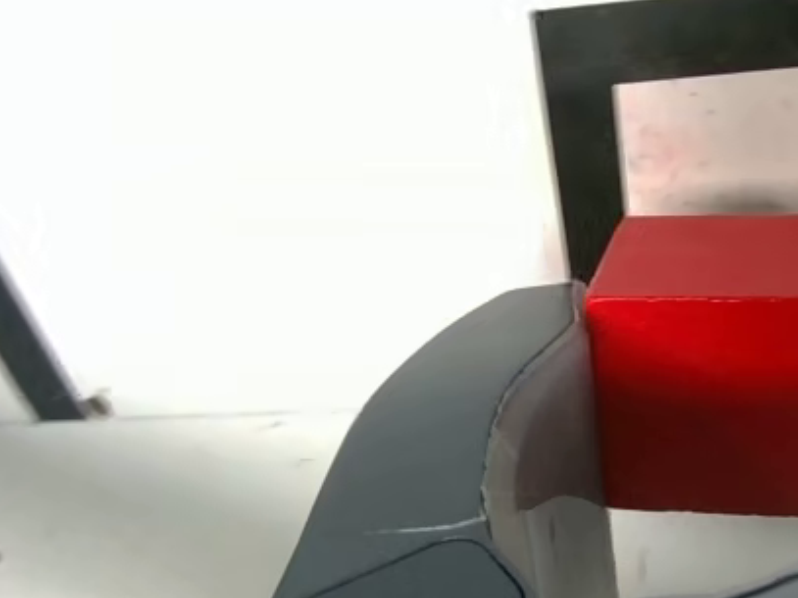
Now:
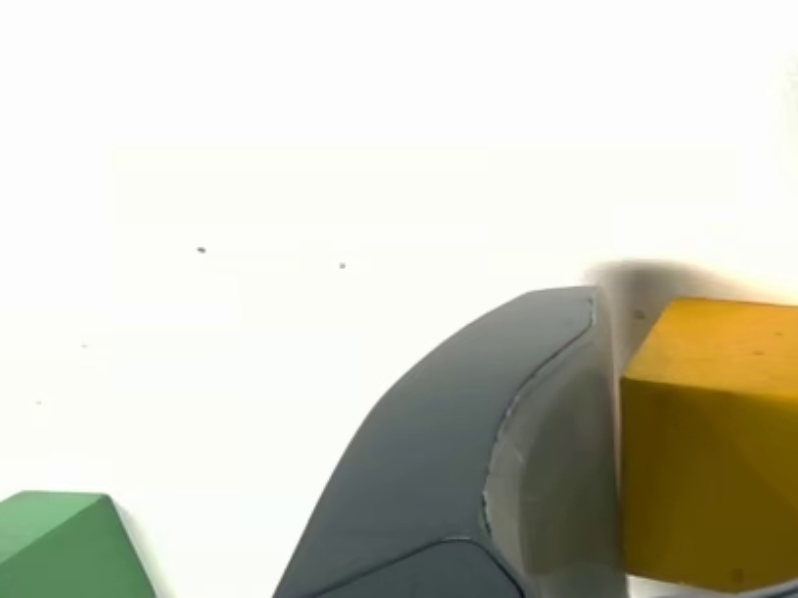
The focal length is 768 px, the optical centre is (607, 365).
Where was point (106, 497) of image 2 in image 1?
out of view
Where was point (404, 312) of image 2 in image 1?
out of view
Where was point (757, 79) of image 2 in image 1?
out of view
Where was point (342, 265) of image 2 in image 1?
out of view
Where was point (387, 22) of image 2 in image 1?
out of view
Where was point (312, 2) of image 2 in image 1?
out of view
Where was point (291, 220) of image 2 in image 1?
out of view
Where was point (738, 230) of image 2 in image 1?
out of view
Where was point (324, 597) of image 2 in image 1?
on the gripper
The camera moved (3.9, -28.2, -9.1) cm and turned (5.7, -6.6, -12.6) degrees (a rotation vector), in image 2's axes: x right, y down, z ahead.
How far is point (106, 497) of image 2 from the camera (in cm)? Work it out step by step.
In image 1: out of view, so can't triangulate
Depth ~ 23.8 cm
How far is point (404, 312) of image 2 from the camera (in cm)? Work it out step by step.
In image 1: out of view, so can't triangulate
Depth ~ 17.9 cm
